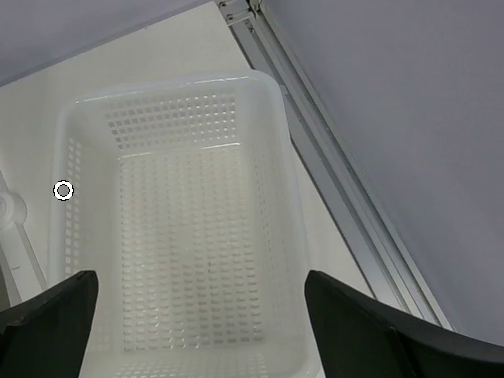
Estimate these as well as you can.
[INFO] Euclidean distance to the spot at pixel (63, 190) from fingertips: 0.310 metres
